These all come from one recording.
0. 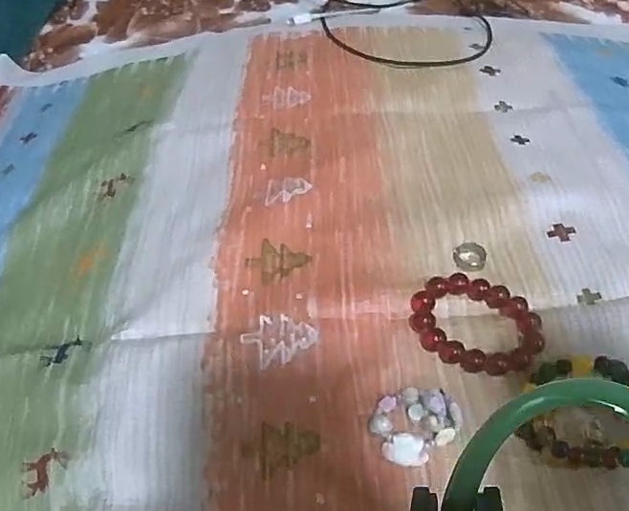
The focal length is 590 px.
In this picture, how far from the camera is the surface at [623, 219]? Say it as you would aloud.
thirty-eight centimetres
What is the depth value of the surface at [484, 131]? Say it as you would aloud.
forty-seven centimetres
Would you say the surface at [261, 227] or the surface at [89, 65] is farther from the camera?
the surface at [89, 65]
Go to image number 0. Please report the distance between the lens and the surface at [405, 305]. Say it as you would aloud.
thirty-four centimetres
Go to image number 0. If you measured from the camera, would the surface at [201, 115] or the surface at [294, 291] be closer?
the surface at [294, 291]
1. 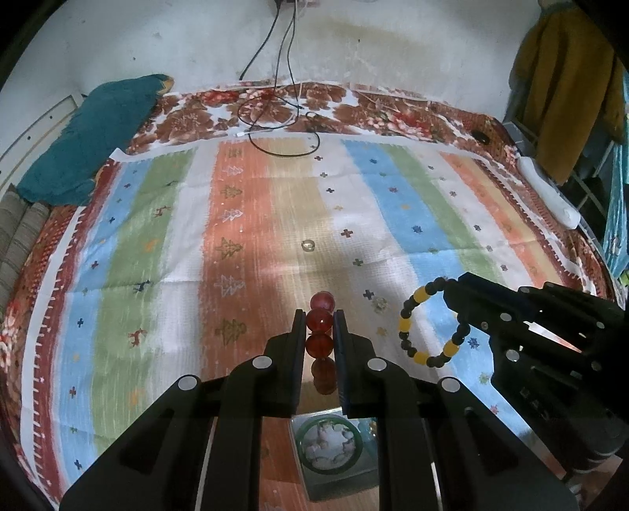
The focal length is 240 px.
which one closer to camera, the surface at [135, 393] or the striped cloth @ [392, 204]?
the surface at [135, 393]
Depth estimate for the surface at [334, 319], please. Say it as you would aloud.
eleven centimetres
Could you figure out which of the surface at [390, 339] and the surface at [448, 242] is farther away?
the surface at [448, 242]
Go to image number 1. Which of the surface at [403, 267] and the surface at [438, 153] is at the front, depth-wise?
the surface at [403, 267]
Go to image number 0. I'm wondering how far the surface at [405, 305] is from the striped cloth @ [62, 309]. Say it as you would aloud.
twenty-three centimetres
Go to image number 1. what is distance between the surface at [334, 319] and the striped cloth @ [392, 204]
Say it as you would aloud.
forty centimetres
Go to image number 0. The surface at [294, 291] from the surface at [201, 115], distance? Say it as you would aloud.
twenty-three centimetres
